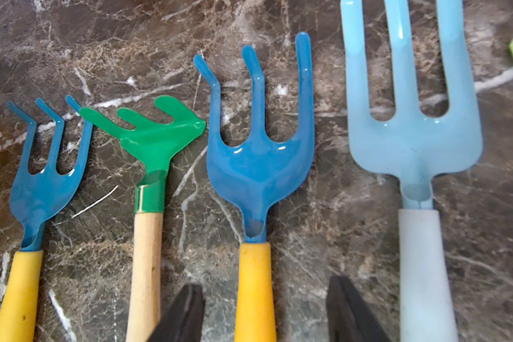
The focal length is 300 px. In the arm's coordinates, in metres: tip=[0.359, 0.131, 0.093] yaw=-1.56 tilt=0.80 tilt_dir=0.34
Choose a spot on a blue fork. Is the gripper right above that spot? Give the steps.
Blue fork: at (256, 161)
Spot straight below the gripper: (311, 269)
Gap right in the image ≈ -0.028 m
Gap up in the image ≈ 0.057 m
Image right, in the arm's axes = (cos(yaw), sin(yaw)) = (cos(-1.56), sin(-1.56)) = (0.011, -1.000)
Image up, in the arm's axes = (-sin(yaw), cos(yaw)) = (1.000, 0.011)
Move = gap right · image right + gap up · image up = -0.028 · (0.011, -1.000) + 0.057 · (1.000, 0.011) = (0.057, 0.029) m
Goal = tip + move = (0.359, 0.131) + (0.057, 0.029) = (0.416, 0.160) m
Length of the move = √(0.057² + 0.029²) = 0.064 m
Lined up (within 0.02 m)? 0.064 ≥ 0.02, so no
